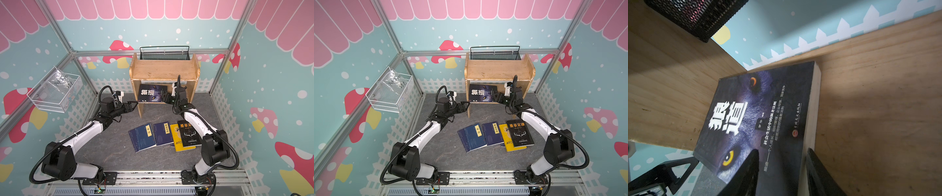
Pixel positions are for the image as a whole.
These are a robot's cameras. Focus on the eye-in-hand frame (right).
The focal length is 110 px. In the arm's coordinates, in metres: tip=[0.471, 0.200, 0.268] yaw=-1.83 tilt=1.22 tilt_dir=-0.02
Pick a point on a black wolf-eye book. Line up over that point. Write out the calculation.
Black wolf-eye book: at (757, 108)
Going straight down, the gripper lands at: (785, 158)
Offset right in the picture ~ -0.038 m
Offset up in the picture ~ 0.058 m
Picture right, in the arm's axes = (cos(yaw), sin(yaw)) = (cos(-1.83), sin(-1.83)) = (-0.256, -0.967)
Picture up, in the arm's axes = (-sin(yaw), cos(yaw)) = (0.967, -0.256)
Move = offset right * picture right + offset up * picture up = -0.038 * (-0.256, -0.967) + 0.058 * (0.967, -0.256) = (0.066, 0.022) m
New position = tip + move = (0.471, 0.200) + (0.066, 0.022) = (0.537, 0.222) m
Length of the move = sqrt(0.066**2 + 0.022**2) = 0.070 m
Lined up already (within 0.02 m)? 0.070 >= 0.02, so no
